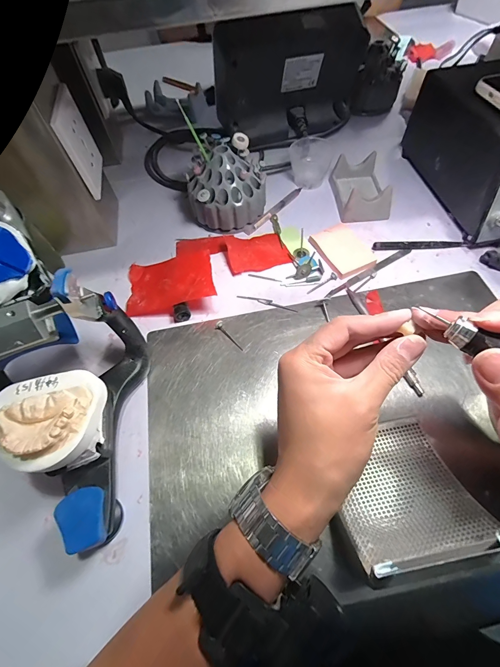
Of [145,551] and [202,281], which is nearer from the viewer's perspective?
[145,551]

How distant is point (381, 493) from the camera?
0.772ft

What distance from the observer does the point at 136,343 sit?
0.30 metres

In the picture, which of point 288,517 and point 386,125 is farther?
point 386,125

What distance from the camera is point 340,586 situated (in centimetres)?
22.2

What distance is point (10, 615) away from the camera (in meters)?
0.22

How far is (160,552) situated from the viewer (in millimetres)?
240

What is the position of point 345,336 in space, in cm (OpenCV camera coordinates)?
(6.2, 0.2, 19.5)

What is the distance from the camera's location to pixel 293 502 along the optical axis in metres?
0.17

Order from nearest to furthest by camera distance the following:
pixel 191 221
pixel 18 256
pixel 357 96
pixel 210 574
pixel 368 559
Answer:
1. pixel 210 574
2. pixel 368 559
3. pixel 18 256
4. pixel 191 221
5. pixel 357 96

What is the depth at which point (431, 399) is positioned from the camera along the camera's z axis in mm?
288

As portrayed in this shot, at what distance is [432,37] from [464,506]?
0.97 meters

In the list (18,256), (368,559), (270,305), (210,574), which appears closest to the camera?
(210,574)

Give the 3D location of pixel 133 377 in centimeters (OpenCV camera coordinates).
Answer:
(-11.5, 4.3, 29.8)

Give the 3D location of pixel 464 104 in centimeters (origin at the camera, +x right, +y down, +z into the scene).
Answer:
(26.5, -28.2, 37.4)

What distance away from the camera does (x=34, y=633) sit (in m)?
0.22

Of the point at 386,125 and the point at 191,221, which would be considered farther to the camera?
the point at 386,125

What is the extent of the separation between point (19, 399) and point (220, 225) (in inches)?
11.75

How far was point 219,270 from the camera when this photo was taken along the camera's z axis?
389 millimetres

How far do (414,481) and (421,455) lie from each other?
1.00 inches

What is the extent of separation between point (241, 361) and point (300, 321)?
3.22 inches

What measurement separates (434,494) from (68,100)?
52.8 centimetres

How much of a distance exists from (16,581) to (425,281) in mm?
482
